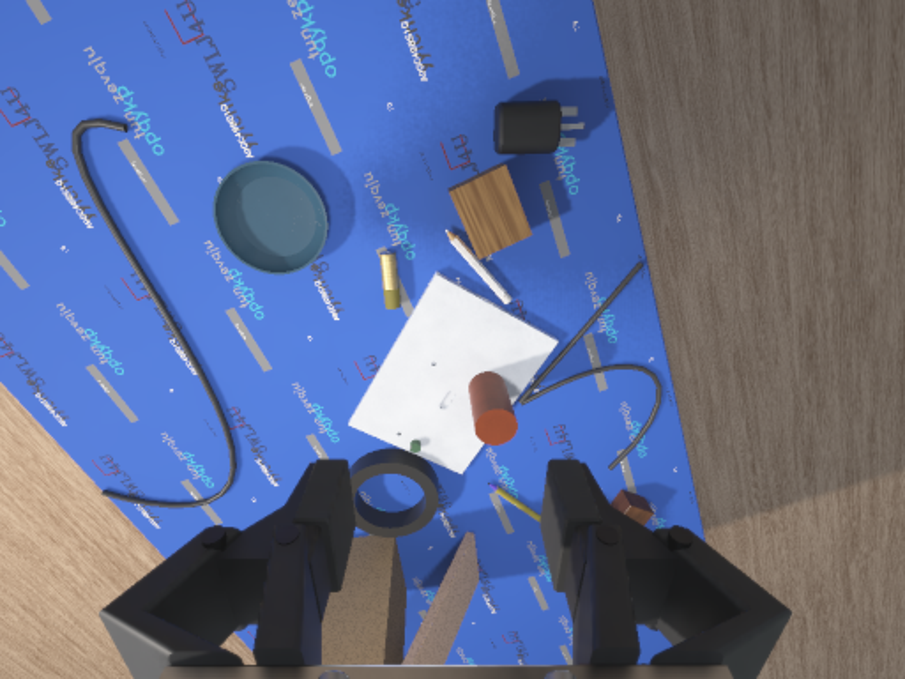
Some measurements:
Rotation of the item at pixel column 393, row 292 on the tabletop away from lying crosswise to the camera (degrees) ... 87
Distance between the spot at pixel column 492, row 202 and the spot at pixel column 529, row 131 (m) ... 0.06
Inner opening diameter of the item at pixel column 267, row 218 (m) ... 0.09
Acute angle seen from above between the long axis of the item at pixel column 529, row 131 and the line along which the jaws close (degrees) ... 2
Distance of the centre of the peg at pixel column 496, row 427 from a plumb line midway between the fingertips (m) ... 0.15
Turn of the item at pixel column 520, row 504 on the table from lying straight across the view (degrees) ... 42
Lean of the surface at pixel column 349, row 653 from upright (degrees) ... 0
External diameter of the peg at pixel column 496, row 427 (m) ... 0.04
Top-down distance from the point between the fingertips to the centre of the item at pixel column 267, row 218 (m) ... 0.13
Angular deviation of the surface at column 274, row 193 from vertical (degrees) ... 90
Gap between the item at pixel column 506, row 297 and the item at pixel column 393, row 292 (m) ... 0.05
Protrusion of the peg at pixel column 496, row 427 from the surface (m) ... 0.07
